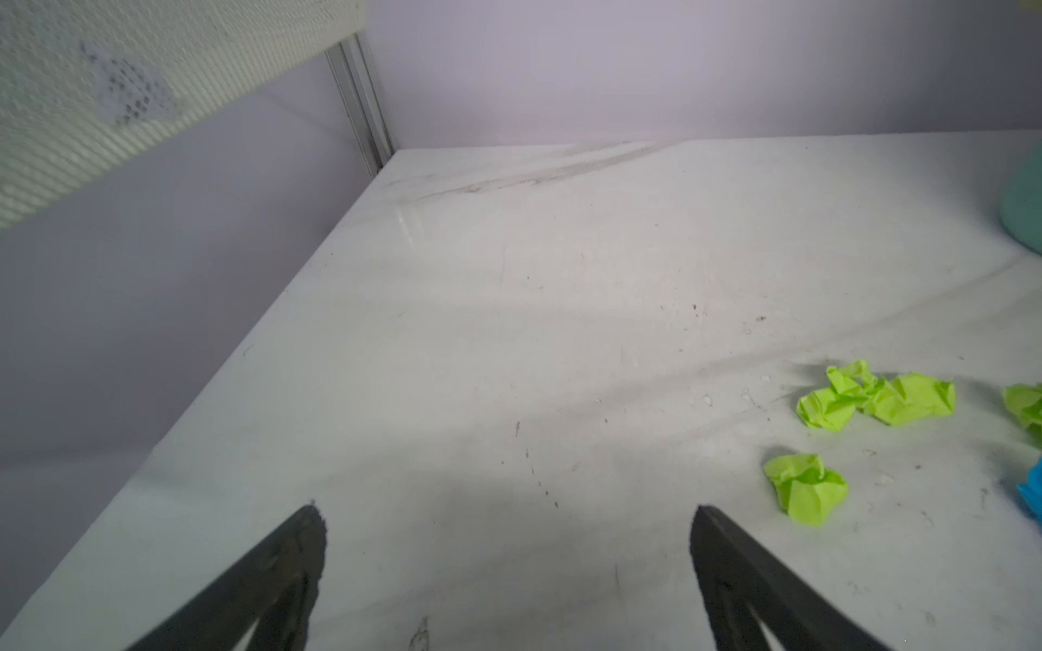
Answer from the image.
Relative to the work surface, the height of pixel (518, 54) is 7.3 centimeters.
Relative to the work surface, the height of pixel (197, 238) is 5.1 centimeters.
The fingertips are 6.8 centimeters off the work surface.
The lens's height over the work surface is 17.0 centimeters.
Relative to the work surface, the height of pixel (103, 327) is 4.4 centimeters.
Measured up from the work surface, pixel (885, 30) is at 6.1 centimeters.
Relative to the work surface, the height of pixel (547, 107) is 2.5 centimeters.
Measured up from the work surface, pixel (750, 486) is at 0.0 centimeters.
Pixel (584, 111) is 1.8 centimeters above the work surface.
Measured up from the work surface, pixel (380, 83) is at 6.3 centimeters.
